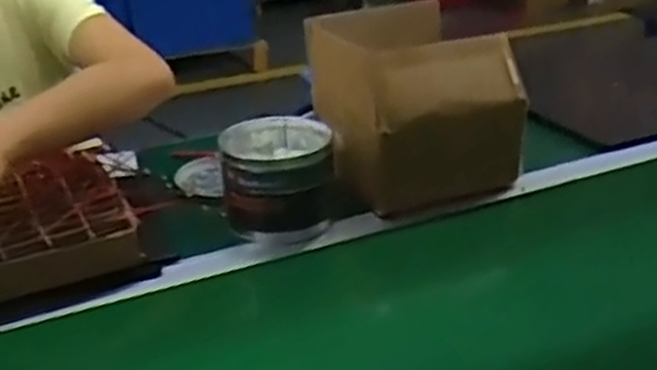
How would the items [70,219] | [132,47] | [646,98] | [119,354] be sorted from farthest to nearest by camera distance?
[646,98] → [119,354] → [132,47] → [70,219]

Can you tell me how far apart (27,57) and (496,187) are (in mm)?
627

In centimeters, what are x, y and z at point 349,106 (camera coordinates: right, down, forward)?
(2.4, -8.8, 93.6)

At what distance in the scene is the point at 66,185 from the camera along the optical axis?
925mm

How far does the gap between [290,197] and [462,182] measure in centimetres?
24.3

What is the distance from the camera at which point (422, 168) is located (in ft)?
3.204

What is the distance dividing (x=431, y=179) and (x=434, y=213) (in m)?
0.044

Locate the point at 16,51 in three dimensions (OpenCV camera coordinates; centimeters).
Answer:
(-40.2, -17.2, 108.5)

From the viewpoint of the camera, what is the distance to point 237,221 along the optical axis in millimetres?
913

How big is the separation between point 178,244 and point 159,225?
0.101 ft

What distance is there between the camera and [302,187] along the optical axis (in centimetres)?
89.1

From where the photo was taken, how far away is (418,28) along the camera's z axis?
1.064m

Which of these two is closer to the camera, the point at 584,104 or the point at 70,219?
the point at 70,219

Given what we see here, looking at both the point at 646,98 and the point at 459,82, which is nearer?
the point at 459,82

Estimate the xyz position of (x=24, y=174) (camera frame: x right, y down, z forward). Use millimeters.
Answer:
(-349, -12, 958)

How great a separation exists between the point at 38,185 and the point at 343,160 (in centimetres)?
34.6

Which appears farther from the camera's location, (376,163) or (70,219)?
(376,163)

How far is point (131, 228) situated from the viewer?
84.1 cm

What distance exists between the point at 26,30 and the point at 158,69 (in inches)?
9.44

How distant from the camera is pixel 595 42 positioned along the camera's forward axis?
155.4 cm

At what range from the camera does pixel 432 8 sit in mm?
1068

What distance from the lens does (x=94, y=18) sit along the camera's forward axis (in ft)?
3.398

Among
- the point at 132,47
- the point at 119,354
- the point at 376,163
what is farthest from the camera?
the point at 119,354
